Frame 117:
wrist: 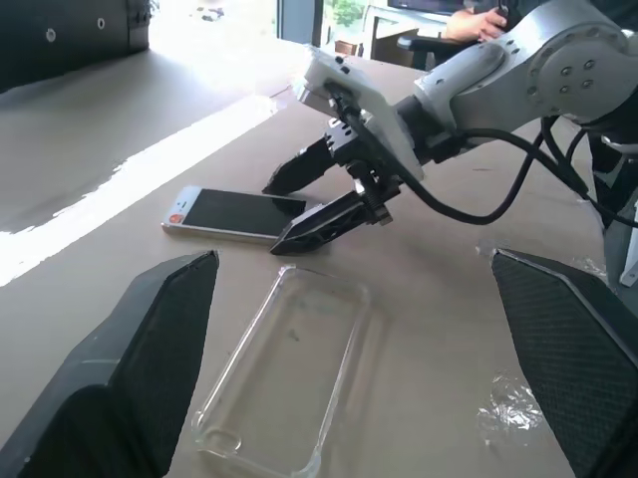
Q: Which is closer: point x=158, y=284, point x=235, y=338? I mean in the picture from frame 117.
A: Point x=158, y=284
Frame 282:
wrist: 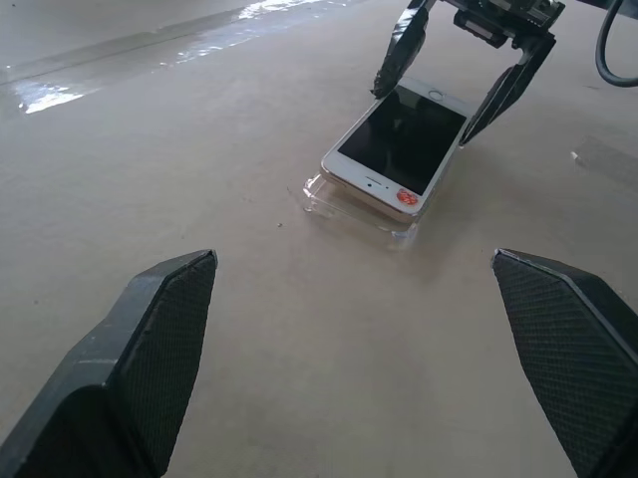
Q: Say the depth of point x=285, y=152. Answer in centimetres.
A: 22.2 cm
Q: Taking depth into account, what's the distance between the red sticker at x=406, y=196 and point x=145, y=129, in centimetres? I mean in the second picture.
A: 14.5 cm
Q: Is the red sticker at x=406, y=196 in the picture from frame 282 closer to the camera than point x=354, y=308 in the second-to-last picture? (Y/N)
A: Y
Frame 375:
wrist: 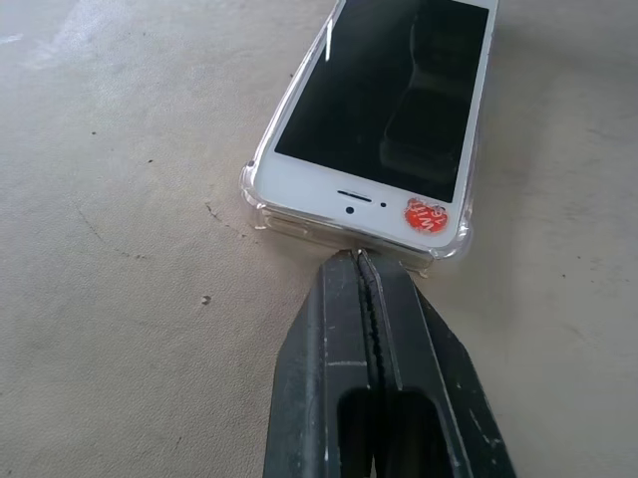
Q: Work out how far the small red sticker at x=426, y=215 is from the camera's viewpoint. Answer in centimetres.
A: 10.2 cm
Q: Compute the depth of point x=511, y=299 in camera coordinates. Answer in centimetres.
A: 10.0 cm
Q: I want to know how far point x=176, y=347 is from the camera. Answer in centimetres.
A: 8.9 cm
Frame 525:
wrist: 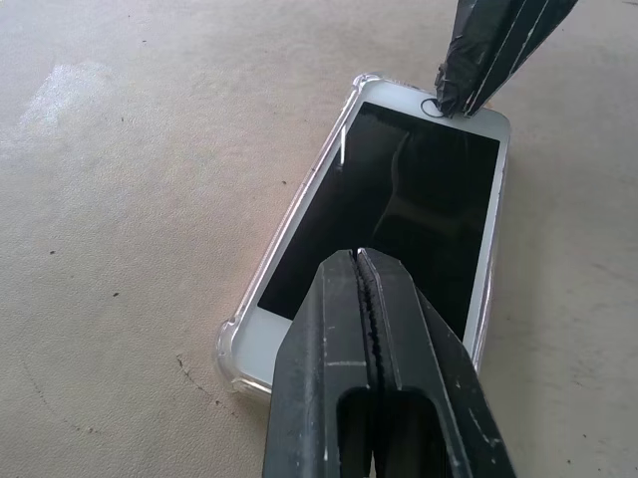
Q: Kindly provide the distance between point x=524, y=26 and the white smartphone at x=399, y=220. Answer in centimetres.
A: 6.9 cm
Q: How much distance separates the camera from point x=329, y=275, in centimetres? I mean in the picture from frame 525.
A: 8.8 cm
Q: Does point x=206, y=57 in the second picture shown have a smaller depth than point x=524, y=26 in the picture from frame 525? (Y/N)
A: N
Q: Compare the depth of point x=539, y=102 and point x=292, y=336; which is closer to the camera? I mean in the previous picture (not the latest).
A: Point x=292, y=336
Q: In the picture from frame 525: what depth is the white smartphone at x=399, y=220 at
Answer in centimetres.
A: 12.0 cm
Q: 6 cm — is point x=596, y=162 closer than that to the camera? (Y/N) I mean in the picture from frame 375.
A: N
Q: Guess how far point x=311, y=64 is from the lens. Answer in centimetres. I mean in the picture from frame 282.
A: 29.7 cm
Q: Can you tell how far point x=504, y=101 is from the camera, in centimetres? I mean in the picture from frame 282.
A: 23.1 cm
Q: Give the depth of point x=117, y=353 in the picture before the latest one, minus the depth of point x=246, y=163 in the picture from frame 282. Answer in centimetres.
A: -12.3 cm
